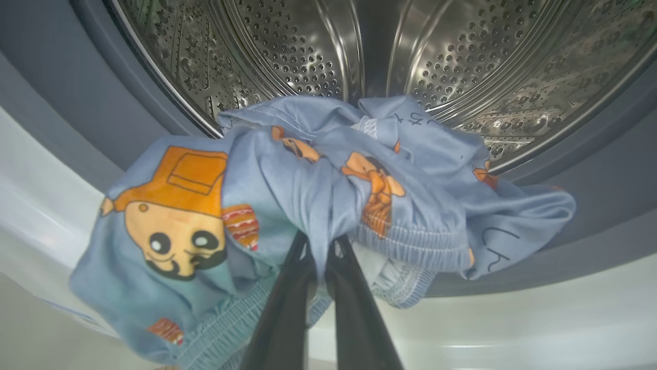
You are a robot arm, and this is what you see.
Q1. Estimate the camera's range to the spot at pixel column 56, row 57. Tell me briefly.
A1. Estimated at 11.6 cm.

